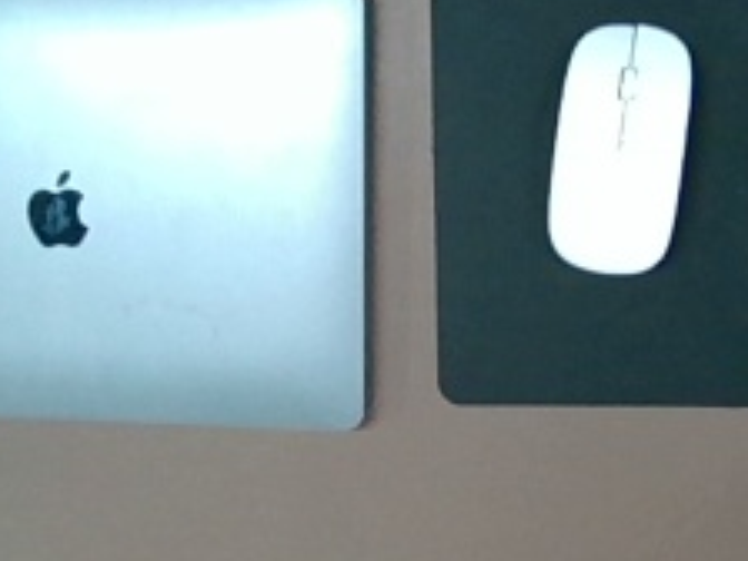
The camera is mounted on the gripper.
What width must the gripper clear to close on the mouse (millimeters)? about 58 mm
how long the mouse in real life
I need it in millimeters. about 115 mm
